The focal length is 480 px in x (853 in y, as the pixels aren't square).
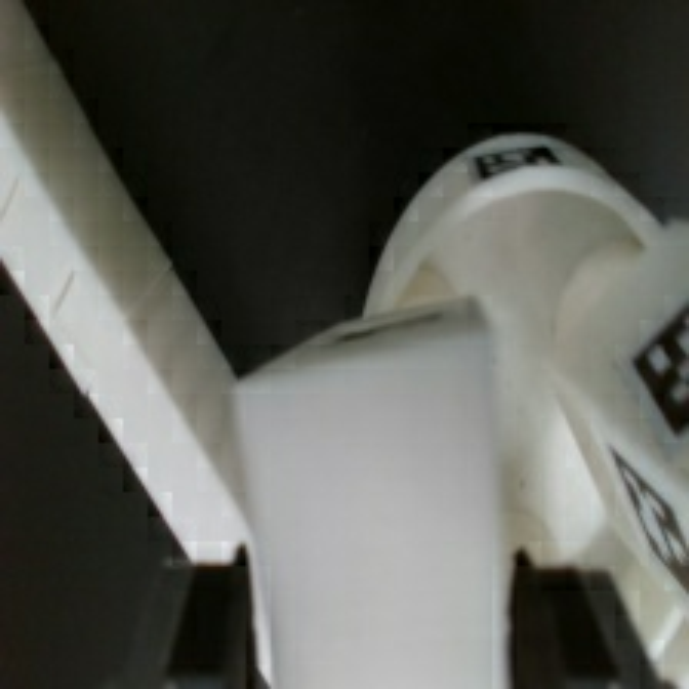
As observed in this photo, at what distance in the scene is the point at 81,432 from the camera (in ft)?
0.633

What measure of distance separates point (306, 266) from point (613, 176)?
0.324 feet

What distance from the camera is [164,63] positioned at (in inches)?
6.25

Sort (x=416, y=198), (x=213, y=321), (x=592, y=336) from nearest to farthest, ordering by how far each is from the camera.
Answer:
(x=592, y=336)
(x=416, y=198)
(x=213, y=321)

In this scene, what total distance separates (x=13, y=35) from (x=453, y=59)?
5.38 inches

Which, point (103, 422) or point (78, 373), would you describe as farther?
point (103, 422)

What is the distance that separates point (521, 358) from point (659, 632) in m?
0.062

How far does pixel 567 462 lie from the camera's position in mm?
161

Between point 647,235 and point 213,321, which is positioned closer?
point 647,235

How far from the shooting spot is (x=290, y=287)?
17.0cm

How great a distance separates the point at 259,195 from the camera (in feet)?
0.539

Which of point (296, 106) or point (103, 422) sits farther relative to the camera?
point (103, 422)

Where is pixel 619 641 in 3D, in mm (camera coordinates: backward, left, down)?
(-72, -40, 25)

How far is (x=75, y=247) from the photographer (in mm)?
143

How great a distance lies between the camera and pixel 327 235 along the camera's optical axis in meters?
0.164

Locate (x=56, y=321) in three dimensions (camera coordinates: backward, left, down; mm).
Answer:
(-148, 89, -3)

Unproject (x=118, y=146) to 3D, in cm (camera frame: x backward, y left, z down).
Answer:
(-16.6, 7.9, -3.7)

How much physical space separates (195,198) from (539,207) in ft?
0.367

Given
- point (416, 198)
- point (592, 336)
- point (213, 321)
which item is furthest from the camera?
point (213, 321)

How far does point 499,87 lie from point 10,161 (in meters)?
0.144

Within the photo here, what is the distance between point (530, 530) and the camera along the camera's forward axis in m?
0.166

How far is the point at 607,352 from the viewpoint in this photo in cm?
12.5

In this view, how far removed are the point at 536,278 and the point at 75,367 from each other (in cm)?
14.3
